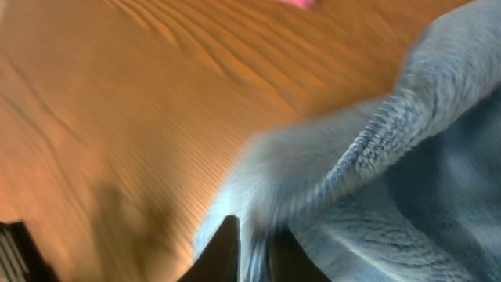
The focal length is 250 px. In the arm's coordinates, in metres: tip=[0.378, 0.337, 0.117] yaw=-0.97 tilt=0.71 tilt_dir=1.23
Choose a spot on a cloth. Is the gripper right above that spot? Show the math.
Cloth: at (383, 199)
Going straight down, the gripper lands at: (317, 201)
Error right in the picture ≈ 0.047 m
Error up in the picture ≈ 0.004 m
Picture right, in the arm's axes = (cos(yaw), sin(yaw)) = (cos(-0.97), sin(-0.97)) = (0.565, -0.825)
Picture up, in the arm's axes = (-sin(yaw), cos(yaw)) = (0.825, 0.565)
Move = error right * picture right + error up * picture up = 0.047 * (0.565, -0.825) + 0.004 * (0.825, 0.565) = (0.030, -0.037) m
Goal = tip + move = (0.378, 0.337) + (0.030, -0.037) = (0.408, 0.300) m
Length of the move = sqrt(0.030^2 + (-0.037)^2) = 0.048 m
Lined up (within 0.02 m)? 0.048 >= 0.02, so no
